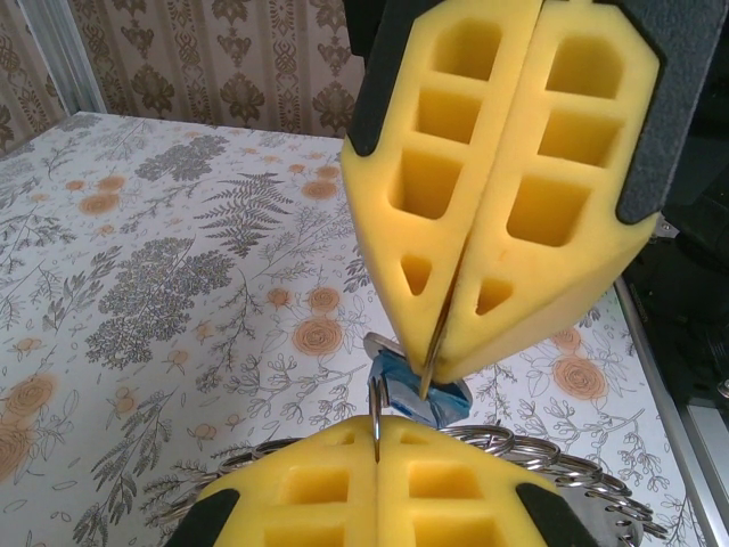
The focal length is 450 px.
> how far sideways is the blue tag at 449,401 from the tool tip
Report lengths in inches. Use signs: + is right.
0.7
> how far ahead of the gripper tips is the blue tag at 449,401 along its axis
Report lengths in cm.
0.9
